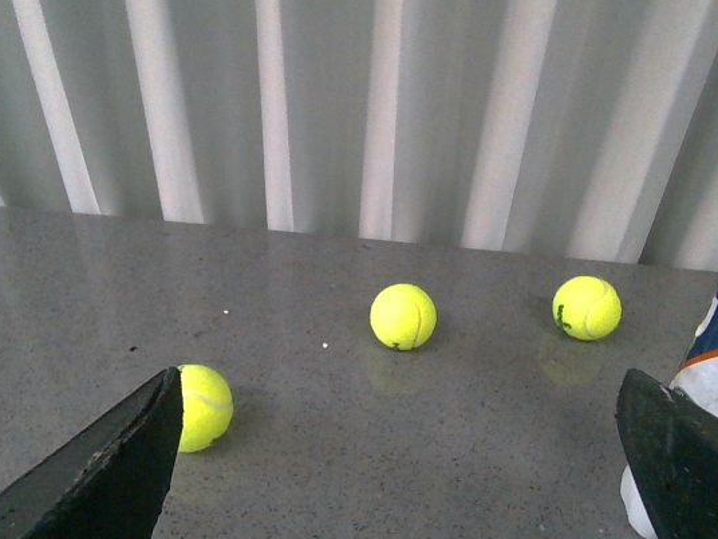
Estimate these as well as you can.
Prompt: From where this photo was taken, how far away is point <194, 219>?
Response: Roughly 79.5 cm.

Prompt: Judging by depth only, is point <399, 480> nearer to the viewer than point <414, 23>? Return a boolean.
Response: true

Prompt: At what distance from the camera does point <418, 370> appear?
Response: The depth is 53.2 cm.

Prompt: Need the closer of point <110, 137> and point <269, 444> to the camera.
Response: Point <269, 444>.

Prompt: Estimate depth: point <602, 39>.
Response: I'd say 62.7 cm.

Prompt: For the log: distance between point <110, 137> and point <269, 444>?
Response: Best guess: 55.0 cm.

